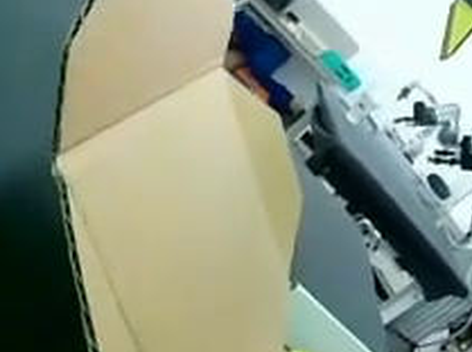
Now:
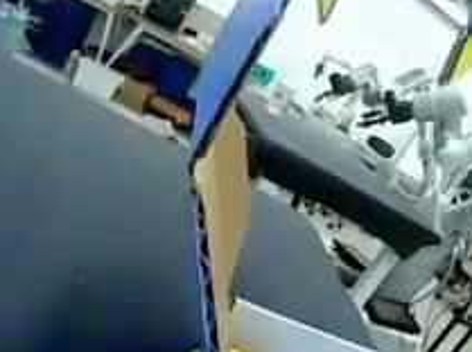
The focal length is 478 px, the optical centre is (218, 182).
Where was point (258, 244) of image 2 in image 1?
[310, 238]
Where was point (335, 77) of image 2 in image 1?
[419, 106]
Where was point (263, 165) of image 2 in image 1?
[330, 165]
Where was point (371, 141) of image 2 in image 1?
[431, 178]
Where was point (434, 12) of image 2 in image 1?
out of view
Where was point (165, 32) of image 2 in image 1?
[269, 10]
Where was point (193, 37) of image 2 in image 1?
[293, 23]
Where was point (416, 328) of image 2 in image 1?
out of view
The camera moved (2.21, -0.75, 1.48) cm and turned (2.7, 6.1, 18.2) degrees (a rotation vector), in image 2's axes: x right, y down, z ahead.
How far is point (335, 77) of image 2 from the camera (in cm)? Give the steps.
Match in image 1: (419, 106)
Lens distortion: too large to triangulate
Depth by eye ≈ 212.7 cm
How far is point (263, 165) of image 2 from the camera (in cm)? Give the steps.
Match in image 1: (330, 165)
Lens distortion: small
With the camera's turn undone = (330, 165) rotated by (-2.7, -6.1, -18.2) degrees = (271, 162)
Shift in x = 271 - 263 = 8 px, too small to triangulate
Depth by eye ≈ 132.0 cm
